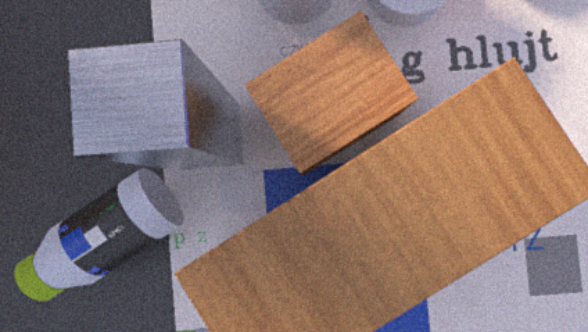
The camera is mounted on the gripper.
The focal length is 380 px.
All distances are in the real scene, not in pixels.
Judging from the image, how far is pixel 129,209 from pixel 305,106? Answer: 4.6in
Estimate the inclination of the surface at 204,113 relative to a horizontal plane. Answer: 90°
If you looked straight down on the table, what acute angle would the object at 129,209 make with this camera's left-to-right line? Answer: 33°
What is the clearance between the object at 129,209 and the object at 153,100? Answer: 0.4in
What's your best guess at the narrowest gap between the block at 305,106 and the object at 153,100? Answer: 0.5in
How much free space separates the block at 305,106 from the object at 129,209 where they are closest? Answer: 3.2in
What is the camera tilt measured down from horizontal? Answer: 85°
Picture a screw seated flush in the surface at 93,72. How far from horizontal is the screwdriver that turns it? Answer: 90°
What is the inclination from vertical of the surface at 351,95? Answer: 90°
